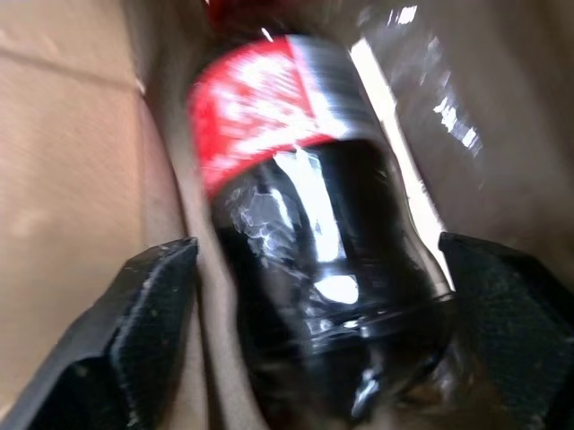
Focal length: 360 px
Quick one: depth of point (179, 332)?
8.4 centimeters
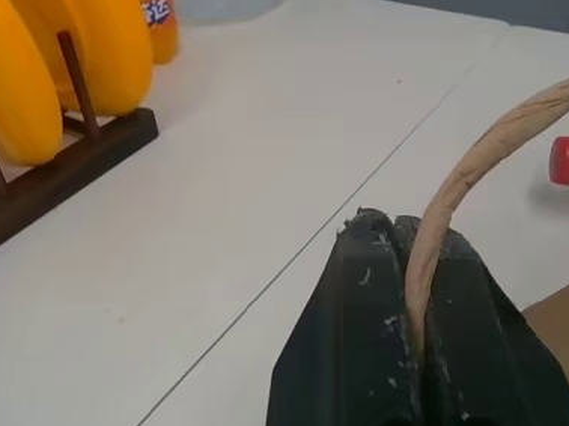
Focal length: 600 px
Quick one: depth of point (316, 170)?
41.2 centimeters
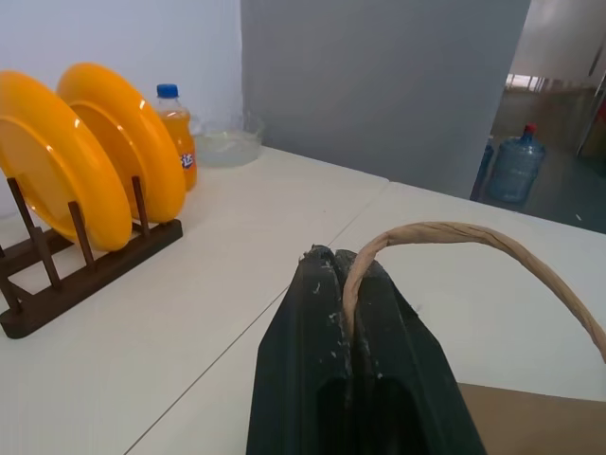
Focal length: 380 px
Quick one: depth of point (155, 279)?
41.1 centimeters
